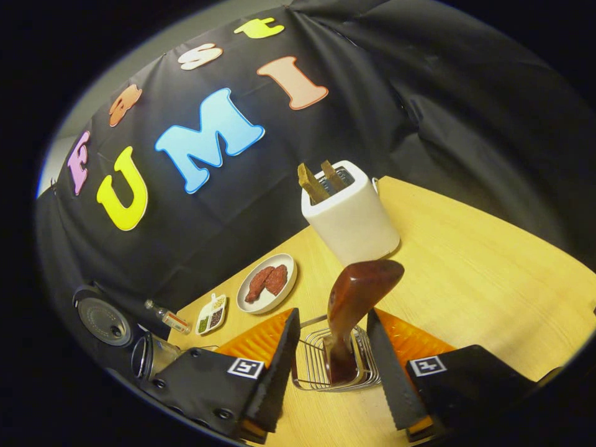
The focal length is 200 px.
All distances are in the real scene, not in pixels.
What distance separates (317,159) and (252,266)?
1.590 ft

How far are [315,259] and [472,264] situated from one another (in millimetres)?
341

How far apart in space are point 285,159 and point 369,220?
48.3 cm

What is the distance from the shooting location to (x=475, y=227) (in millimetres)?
229

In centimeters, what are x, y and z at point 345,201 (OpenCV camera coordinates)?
(6.5, -3.5, 26.9)

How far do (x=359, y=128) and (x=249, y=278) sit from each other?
70.1cm

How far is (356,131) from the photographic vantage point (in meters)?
0.657

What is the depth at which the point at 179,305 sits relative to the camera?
81.3 cm

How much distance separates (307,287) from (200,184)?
0.557 meters

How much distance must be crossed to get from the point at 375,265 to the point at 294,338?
81mm

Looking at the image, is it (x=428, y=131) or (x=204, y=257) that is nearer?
(x=428, y=131)

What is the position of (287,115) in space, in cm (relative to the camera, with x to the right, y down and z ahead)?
(-5.3, -43.1, 61.5)

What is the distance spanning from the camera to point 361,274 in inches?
3.40

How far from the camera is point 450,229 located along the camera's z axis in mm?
267

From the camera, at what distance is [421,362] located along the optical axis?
0.052m

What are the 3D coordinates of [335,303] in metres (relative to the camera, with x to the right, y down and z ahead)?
(0.019, 0.049, 0.098)

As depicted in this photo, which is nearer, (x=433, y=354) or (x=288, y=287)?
(x=433, y=354)

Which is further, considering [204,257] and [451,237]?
[204,257]

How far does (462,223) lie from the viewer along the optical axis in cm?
25.6

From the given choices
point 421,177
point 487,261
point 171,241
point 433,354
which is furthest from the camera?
point 171,241

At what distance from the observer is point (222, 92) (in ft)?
1.813

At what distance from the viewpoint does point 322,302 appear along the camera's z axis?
337mm

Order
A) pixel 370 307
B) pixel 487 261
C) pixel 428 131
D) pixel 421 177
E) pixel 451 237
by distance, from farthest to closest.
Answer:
pixel 421 177
pixel 428 131
pixel 451 237
pixel 487 261
pixel 370 307
